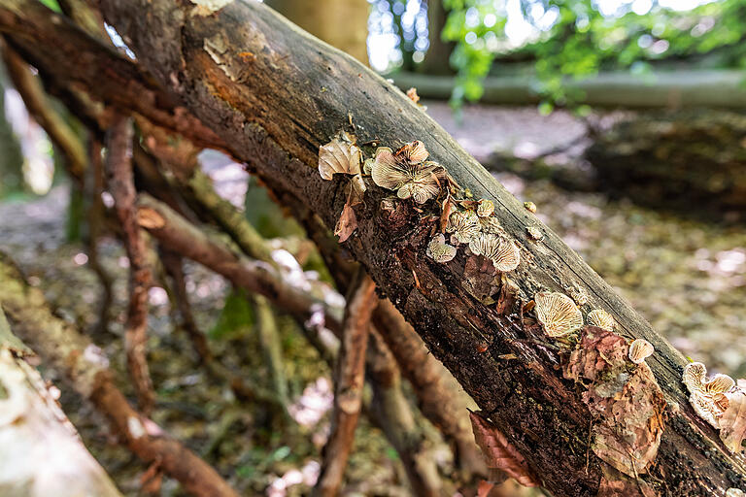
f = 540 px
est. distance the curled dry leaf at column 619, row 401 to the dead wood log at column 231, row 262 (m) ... 0.467
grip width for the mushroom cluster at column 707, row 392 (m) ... 0.027
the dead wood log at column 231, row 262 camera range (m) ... 0.640
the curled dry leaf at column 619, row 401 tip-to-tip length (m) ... 0.083
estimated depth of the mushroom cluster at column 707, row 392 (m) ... 0.304
